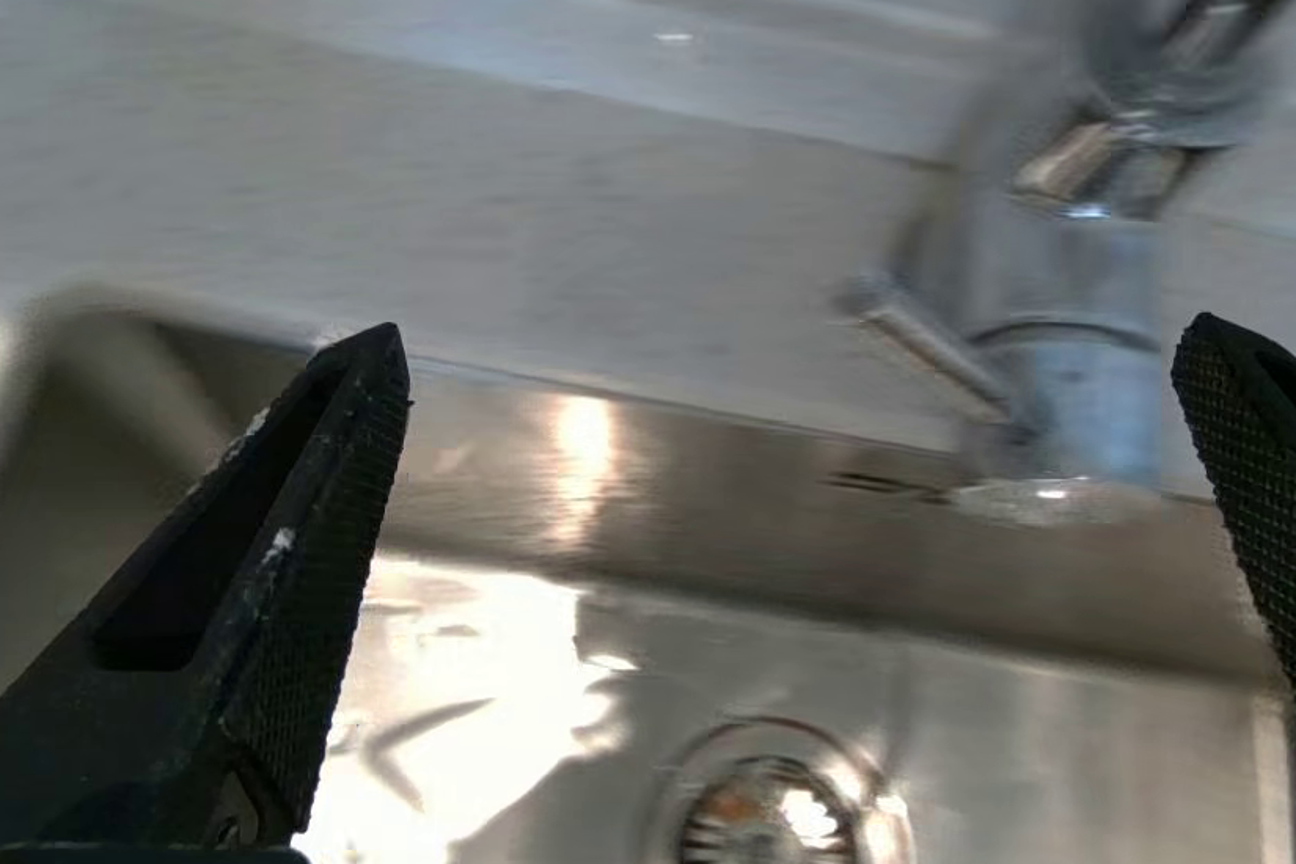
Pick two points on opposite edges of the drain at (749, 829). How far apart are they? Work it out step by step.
Real size ~ 12.0 cm
Endpoints: (651, 829), (907, 829)
Size in the image = 907 - 651 = 256 px
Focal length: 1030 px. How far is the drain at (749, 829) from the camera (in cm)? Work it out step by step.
Depth = focal length * real size / size in the image = 1030 * 12.0 / 256 = 48.3 cm
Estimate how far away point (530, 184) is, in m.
0.342
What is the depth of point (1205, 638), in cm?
46.5
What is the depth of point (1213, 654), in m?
0.479
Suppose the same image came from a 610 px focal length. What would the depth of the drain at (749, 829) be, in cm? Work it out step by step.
Depth = focal length * real size / size in the image = 610 * 12.0 / 256 = 28.6 cm
